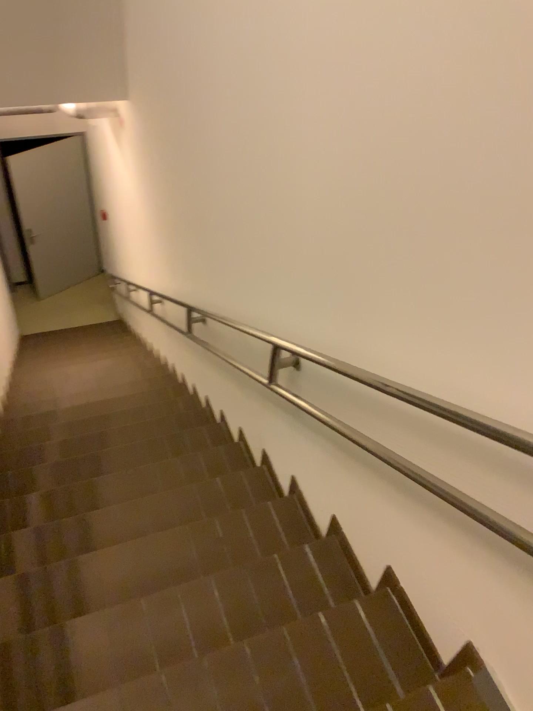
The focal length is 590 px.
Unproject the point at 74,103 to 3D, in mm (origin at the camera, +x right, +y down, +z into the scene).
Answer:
(-1232, -1585, 3811)

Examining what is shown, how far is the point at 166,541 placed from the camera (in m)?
2.09

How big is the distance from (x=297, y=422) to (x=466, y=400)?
0.93m

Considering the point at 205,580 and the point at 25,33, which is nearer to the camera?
the point at 205,580

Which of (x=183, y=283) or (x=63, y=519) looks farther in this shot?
(x=183, y=283)

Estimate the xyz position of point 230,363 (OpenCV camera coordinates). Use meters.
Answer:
(-0.16, 0.07, 2.62)

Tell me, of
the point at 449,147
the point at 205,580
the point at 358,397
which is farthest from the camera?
the point at 205,580

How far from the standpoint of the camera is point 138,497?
245 cm

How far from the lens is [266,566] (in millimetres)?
1884

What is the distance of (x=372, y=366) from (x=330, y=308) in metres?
0.24

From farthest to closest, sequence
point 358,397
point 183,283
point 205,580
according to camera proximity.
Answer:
point 183,283 > point 205,580 > point 358,397

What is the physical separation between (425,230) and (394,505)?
72cm

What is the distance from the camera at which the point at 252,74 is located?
1815 millimetres

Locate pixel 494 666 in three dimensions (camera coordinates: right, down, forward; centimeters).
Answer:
(46, 64, 119)

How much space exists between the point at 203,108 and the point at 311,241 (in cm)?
103

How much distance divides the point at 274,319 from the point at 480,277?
1.07m

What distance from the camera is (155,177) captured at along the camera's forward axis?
11.1 feet

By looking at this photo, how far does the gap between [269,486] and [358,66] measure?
1621 millimetres

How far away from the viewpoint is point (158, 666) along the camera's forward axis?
4.99 ft

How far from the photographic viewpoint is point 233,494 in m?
2.39

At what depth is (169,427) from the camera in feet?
10.6

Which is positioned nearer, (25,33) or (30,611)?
(30,611)

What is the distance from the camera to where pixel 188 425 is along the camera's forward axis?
3.25 m
